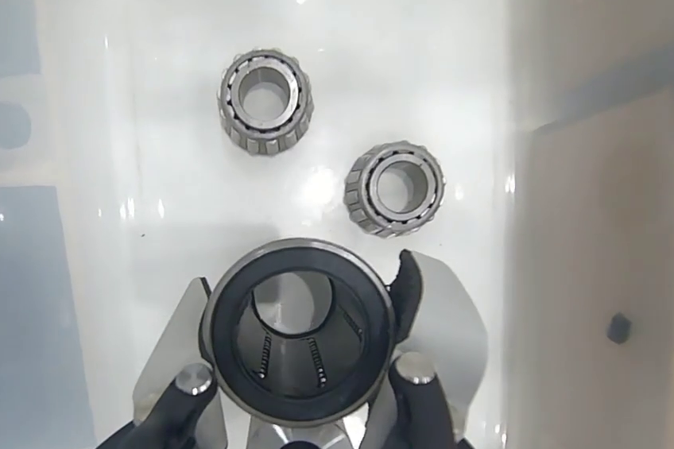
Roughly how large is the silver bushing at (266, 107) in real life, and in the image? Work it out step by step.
Real span ≈ 3.8 cm
Edges: (257, 50), (274, 155)
Apparent span = √((274 - 257)² + (155 - 50)²) = 106 px
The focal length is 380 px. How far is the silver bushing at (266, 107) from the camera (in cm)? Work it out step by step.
Distance from the camera = focal length × real span / apparent span = 380 × 3.8 / 106 = 13.6 cm
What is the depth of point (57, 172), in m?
0.162
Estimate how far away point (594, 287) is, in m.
0.126
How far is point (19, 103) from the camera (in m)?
0.158
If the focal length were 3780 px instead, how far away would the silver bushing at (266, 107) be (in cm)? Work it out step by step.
Distance from the camera = focal length × real span / apparent span = 3780 × 3.8 / 106 = 135.5 cm
